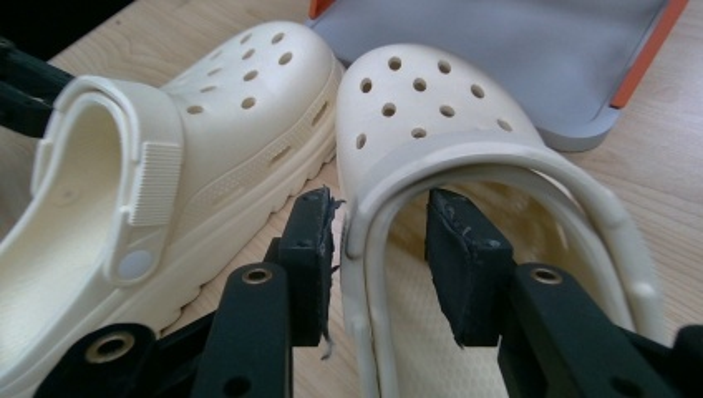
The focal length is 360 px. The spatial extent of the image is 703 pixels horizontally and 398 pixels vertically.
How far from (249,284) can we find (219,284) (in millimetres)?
159

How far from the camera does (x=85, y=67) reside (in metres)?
0.37

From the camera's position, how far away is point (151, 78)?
335 millimetres

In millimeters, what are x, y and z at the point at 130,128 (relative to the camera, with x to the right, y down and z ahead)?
(-90, -29, 146)

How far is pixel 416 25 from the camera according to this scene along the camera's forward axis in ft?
0.92

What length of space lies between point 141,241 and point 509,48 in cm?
25.1

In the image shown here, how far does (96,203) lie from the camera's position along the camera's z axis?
206mm

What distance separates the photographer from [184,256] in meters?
0.19

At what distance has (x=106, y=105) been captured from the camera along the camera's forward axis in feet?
0.51

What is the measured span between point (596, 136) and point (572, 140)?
0.01 m

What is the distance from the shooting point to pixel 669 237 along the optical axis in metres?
0.17

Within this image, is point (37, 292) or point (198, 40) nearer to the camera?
point (37, 292)

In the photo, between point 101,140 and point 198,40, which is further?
point 198,40

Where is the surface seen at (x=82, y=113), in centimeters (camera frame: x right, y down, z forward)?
(-12.9, -4.1, 17.2)

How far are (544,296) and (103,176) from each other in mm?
226

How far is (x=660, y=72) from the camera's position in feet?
0.73
